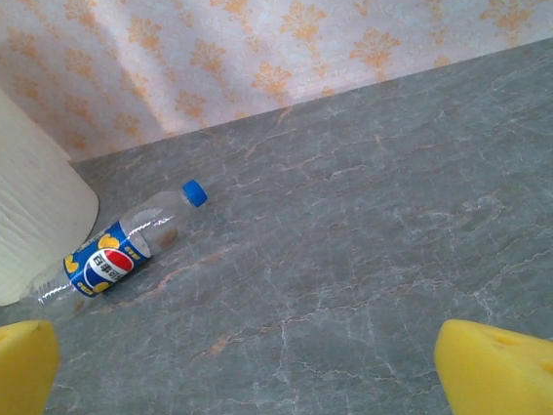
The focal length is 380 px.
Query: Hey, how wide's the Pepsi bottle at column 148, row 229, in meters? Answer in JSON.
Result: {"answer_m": 0.053}
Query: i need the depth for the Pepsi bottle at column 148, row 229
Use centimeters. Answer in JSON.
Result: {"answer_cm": 41.6}
